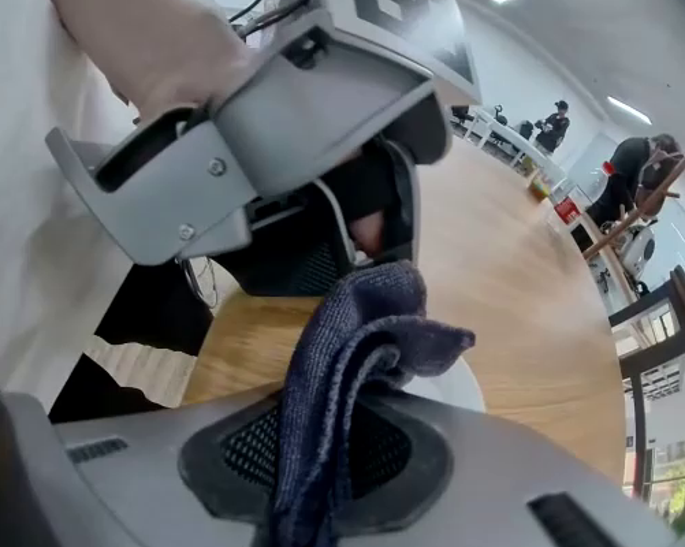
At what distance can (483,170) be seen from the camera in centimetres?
42.9

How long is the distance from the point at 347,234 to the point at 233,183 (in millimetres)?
56

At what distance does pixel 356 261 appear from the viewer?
99 mm

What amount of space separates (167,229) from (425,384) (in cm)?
17.3

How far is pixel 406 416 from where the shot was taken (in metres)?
0.053

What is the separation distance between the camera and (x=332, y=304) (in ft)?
0.218

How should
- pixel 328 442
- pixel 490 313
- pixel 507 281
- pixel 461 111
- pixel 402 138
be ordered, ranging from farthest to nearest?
pixel 461 111 → pixel 507 281 → pixel 490 313 → pixel 402 138 → pixel 328 442

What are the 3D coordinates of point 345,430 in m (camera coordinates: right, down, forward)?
(0.002, 0.053, 0.060)

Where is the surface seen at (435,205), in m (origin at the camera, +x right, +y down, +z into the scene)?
(0.125, -0.090, 0.263)

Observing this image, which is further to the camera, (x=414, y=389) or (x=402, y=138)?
(x=414, y=389)

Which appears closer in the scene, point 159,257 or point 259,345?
point 159,257

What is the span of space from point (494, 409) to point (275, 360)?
183 mm

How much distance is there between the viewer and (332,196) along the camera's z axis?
0.084 meters

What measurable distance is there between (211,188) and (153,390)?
1.037m

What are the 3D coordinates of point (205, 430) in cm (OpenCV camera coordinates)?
(-3.5, 4.1, 3.9)

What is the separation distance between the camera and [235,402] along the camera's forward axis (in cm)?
5.5

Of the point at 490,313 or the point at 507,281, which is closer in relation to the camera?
the point at 490,313

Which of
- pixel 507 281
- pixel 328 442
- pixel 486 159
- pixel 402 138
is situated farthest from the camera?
pixel 486 159

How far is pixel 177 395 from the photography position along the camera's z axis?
1.999 ft

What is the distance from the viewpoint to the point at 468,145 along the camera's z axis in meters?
0.519

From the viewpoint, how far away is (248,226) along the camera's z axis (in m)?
0.086

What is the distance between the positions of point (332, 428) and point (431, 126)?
11.3 cm
